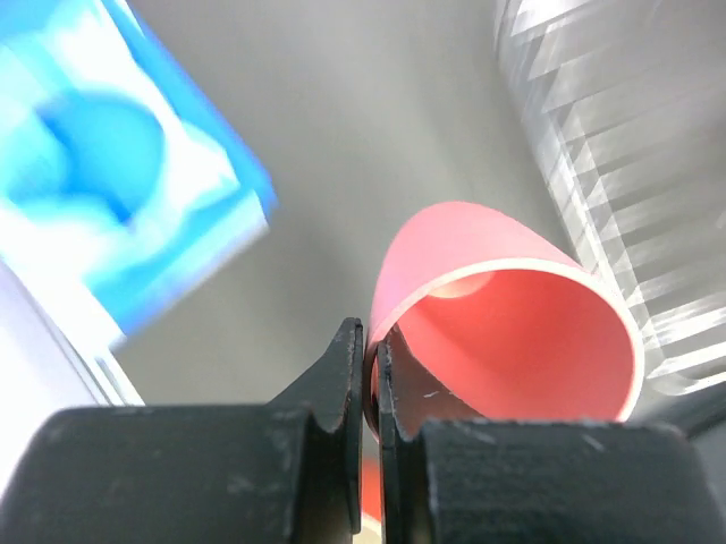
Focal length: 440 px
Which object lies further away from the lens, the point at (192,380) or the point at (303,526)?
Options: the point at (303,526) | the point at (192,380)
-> the point at (192,380)
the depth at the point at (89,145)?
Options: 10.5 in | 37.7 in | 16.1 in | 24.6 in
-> 16.1 in
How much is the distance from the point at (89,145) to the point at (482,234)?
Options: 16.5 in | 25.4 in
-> 16.5 in
